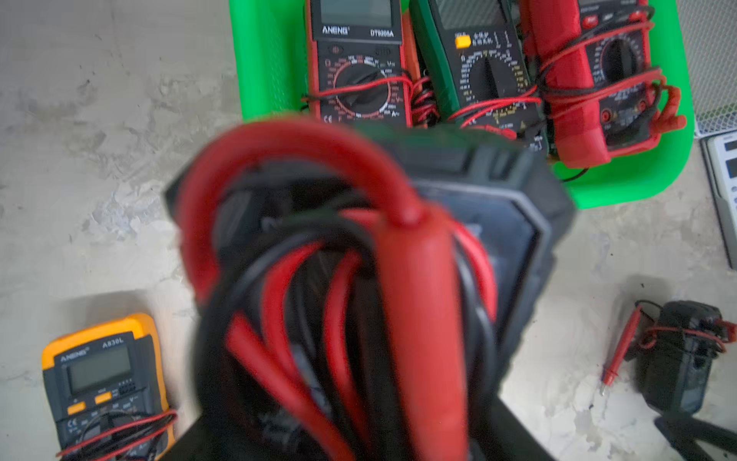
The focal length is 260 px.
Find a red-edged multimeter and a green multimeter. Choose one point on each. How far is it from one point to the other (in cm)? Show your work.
Red-edged multimeter: at (354, 29), depth ≈ 21.0 cm
Green multimeter: at (469, 47), depth ≈ 20.9 cm
Gap across the image ≈ 9.5 cm
Depth gap = 21.0 - 20.9 = 0.1 cm
Total distance = √(gap across the image² + depth gap²) = √(9.5² + 0.1²) = 9.5 cm
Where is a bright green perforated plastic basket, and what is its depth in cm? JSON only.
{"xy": [270, 39], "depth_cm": 20.5}
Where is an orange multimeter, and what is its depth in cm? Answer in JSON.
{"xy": [103, 375], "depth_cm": 20.9}
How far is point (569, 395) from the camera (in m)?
0.301
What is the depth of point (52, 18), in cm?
24.3
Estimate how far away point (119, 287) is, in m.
0.242
